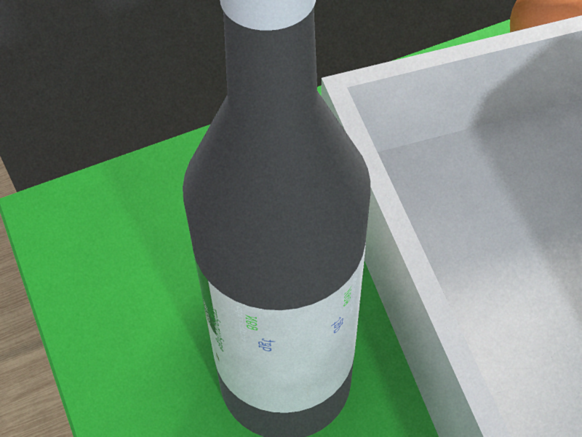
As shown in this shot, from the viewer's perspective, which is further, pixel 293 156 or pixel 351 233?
pixel 351 233

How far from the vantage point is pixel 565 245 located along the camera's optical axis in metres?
0.55

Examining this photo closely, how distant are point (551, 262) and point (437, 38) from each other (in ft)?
2.34

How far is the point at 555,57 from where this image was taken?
0.57 metres

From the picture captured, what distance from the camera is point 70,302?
0.54 metres

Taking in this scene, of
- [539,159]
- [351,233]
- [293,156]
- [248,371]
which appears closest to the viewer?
[293,156]

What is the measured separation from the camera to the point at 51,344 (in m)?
0.52

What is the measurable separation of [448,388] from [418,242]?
3.07 inches

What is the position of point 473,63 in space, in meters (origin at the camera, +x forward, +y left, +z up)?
(0.553, -0.115, 0.097)

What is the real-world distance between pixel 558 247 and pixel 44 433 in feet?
3.17

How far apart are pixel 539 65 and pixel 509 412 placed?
0.23 m

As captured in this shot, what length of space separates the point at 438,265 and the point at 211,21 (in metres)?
0.55

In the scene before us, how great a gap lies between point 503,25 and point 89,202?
0.34 metres

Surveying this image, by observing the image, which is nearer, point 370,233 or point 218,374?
point 218,374

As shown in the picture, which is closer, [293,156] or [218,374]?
[293,156]

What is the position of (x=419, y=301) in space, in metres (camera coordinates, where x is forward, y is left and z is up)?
(0.456, -0.067, -0.043)

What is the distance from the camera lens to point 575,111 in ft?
2.02

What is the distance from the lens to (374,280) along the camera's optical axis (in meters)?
0.54

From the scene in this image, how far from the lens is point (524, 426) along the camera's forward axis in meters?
0.49

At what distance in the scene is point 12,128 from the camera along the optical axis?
3.274 feet

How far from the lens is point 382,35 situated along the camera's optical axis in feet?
3.77

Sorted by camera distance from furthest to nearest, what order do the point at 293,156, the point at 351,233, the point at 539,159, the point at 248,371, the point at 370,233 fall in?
the point at 539,159 > the point at 370,233 > the point at 248,371 > the point at 351,233 > the point at 293,156

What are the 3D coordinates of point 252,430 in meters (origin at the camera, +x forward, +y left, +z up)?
(0.487, 0.021, -0.118)
